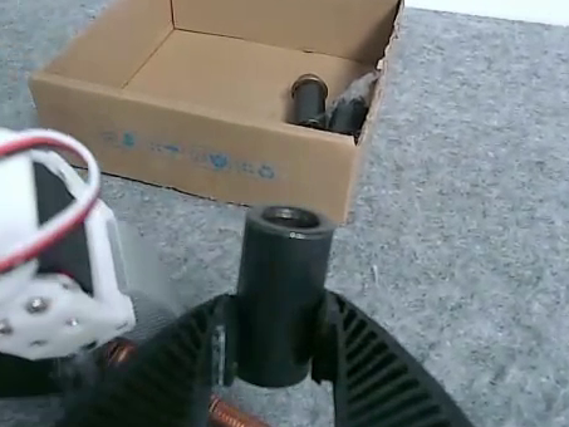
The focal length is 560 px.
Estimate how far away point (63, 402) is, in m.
0.201
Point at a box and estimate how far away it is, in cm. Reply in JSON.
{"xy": [200, 157], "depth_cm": 25.6}
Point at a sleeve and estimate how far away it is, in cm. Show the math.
Pixel: (278, 295)
Edge pixels: (236, 291), (319, 304)
Apparent span = sqrt((319 - 236)^2 + (304 - 291)^2) = 84 px
Physical span: about 1.9 cm
Depth = focal length * physical span / apparent span = 560 * 1.9 / 84 = 12.7 cm
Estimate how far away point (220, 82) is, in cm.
34.4
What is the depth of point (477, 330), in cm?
22.6
